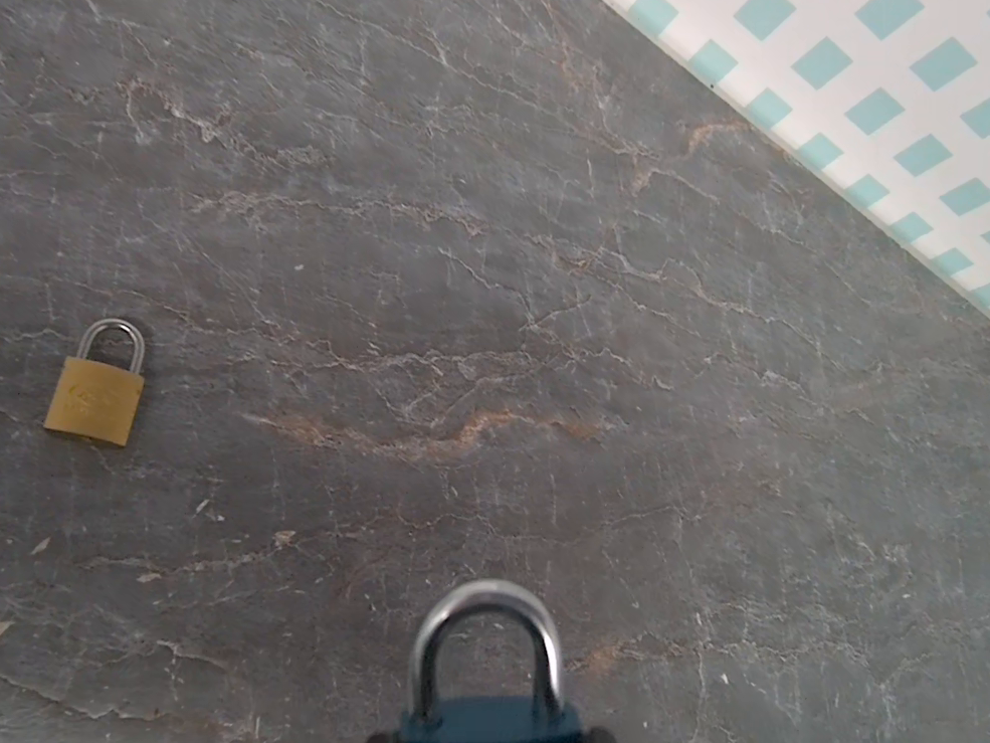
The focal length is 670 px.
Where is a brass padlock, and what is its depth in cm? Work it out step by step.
Location: (93, 406)
Opposite edges: (84, 436), (123, 320)
Size in pixels = √((123 − 84)² + (436 − 320)²) = 122 px
True size ≈ 4.4 cm
Distance = focal length × true size / size in pixels = 670 × 4.4 / 122 = 24.2 cm
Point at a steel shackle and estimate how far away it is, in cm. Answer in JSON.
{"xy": [114, 323], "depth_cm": 24.0}
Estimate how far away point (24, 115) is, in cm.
24.9
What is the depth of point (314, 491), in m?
0.264
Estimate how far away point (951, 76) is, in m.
0.477
